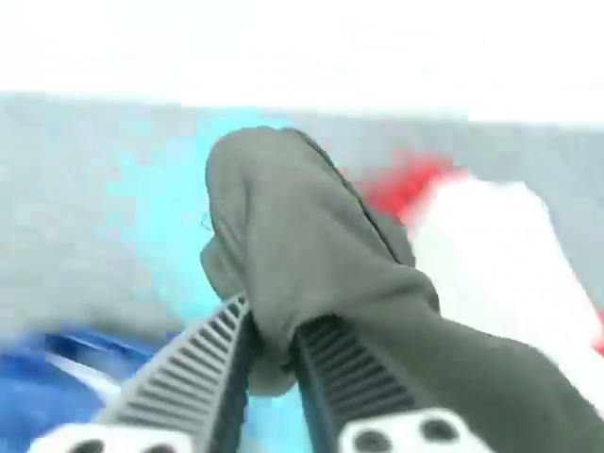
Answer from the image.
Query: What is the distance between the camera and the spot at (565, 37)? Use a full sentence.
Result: The camera's distance to the spot at (565, 37) comes out to 37.2 centimetres.
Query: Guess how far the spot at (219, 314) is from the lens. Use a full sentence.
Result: The estimated depth of the spot at (219, 314) from the camera is 11.3 centimetres.
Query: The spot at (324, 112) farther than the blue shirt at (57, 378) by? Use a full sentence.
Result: The difference in camera distance, the spot at (324, 112) minus the blue shirt at (57, 378), is 5.4 centimetres.
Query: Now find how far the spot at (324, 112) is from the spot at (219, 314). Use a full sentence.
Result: The actual distance between the spot at (219, 314) and the spot at (324, 112) is close to 29.2 centimetres.
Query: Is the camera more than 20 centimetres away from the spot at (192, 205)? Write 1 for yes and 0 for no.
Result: 1
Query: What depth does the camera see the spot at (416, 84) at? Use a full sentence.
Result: The depth of the spot at (416, 84) is 37.1 centimetres.
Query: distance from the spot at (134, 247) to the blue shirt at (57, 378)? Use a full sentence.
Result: The distance from the spot at (134, 247) to the blue shirt at (57, 378) is 11.4 centimetres.
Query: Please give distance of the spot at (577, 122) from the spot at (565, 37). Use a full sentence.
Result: The 3D distance between the spot at (577, 122) and the spot at (565, 37) comes to 7.9 centimetres.
